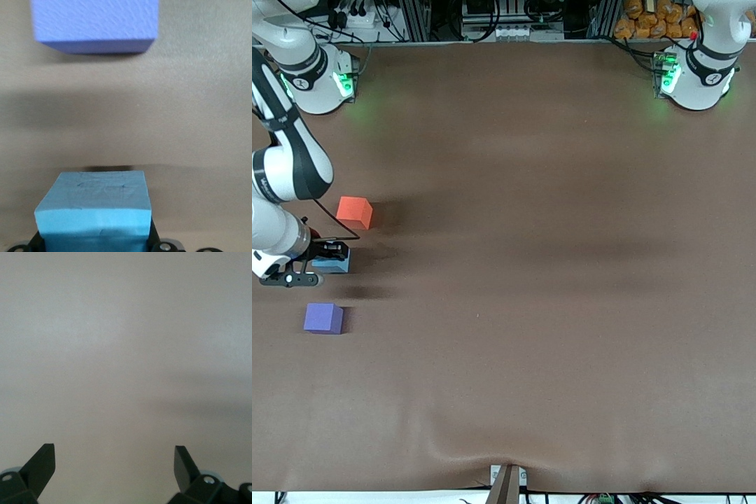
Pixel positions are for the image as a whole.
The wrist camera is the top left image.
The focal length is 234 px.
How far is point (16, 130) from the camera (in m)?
0.18
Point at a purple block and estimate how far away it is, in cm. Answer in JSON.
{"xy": [93, 23], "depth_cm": 10.5}
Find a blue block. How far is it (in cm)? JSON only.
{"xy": [93, 204], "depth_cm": 12.3}
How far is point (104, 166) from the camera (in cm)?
18.7
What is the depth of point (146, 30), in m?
0.10
